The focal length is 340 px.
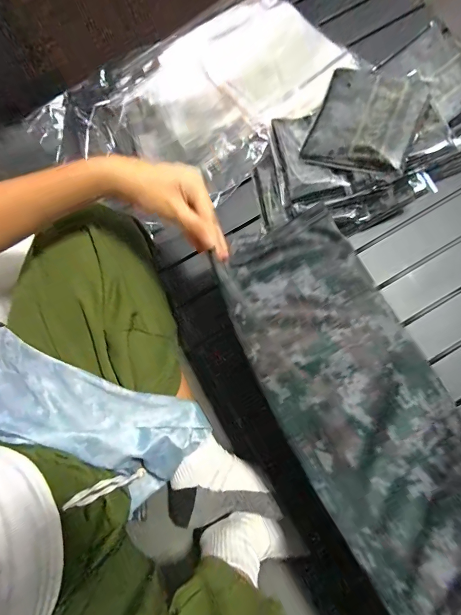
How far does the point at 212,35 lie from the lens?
20.89 inches

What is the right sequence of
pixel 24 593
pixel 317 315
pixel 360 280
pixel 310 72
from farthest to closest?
1. pixel 310 72
2. pixel 360 280
3. pixel 317 315
4. pixel 24 593

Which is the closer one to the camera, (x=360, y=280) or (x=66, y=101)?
(x=360, y=280)

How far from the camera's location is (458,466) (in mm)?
378

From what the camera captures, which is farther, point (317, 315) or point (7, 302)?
point (7, 302)

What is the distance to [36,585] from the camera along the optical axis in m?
0.289

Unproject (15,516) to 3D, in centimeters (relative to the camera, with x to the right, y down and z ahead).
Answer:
(-19.3, 18.8, 30.5)

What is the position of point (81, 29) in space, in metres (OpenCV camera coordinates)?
(-0.218, -0.408, 0.498)

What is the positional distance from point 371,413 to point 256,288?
0.608 feet

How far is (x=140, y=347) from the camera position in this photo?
16.49 inches

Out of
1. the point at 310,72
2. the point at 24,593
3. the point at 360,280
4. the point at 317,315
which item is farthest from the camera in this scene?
the point at 310,72

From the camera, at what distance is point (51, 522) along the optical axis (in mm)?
330

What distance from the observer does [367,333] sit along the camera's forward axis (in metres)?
0.392

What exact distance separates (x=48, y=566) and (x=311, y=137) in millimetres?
553

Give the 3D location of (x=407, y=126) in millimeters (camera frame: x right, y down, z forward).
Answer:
(214, -218, 409)

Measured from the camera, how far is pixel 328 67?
0.504 metres

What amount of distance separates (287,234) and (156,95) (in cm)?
32.2

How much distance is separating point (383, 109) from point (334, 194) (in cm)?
11.7

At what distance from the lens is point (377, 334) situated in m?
0.394

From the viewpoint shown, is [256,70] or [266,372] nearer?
[266,372]

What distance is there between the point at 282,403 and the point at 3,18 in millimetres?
567

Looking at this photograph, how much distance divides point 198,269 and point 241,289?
136 mm

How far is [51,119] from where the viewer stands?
50.1cm
